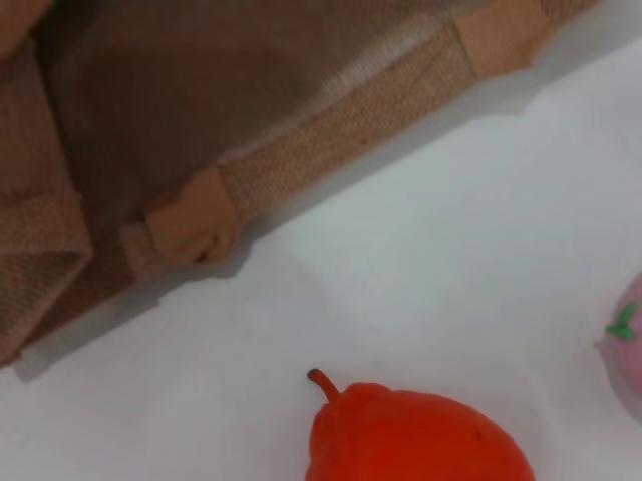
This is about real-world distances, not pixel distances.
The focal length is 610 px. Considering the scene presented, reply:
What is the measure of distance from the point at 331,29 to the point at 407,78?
0.042 metres

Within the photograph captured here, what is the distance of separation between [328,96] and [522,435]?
0.168 m

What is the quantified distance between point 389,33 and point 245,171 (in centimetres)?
9.1

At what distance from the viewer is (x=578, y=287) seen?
27.1cm

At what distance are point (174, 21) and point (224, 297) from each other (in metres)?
0.130

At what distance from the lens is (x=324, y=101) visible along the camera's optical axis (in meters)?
0.274

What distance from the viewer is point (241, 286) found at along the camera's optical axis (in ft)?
0.898

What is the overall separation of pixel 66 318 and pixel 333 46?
0.167 meters

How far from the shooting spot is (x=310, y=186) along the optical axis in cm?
28.6

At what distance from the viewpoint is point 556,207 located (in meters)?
0.281

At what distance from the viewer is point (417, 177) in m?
0.286

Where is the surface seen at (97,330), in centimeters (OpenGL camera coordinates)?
(-10.1, -3.9, -26.9)

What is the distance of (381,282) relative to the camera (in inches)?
10.75

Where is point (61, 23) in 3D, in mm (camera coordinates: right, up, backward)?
(-124, 102, -286)

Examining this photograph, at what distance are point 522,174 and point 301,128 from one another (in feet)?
0.346

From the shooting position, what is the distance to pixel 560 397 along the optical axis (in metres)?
0.258

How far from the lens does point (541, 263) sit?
27.4 centimetres

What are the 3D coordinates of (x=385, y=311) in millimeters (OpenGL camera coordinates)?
(26, -31, -269)
